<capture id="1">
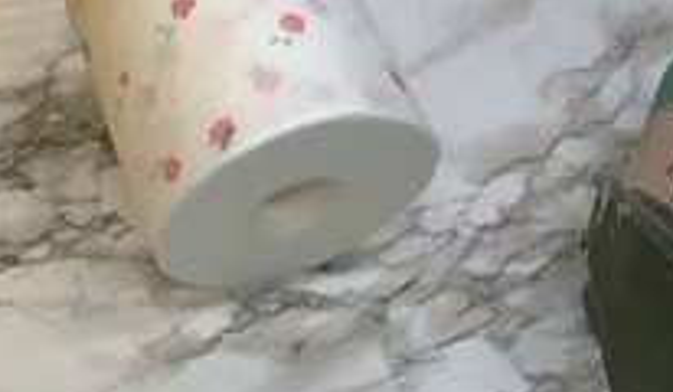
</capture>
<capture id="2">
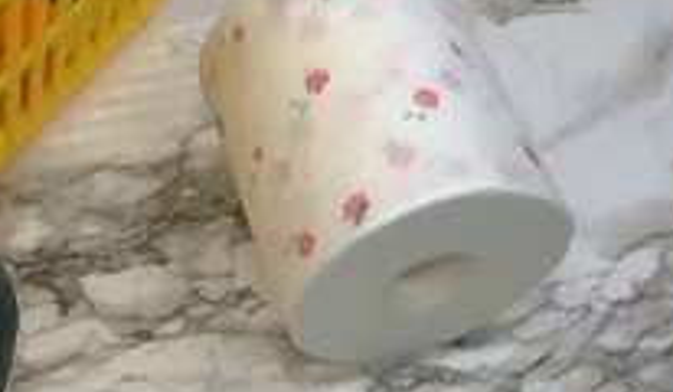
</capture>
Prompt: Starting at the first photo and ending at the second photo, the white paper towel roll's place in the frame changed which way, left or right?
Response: Right.

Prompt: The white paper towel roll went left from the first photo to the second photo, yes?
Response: No.

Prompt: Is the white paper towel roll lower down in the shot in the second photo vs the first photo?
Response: Yes.

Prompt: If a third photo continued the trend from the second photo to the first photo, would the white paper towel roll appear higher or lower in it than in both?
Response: Higher.

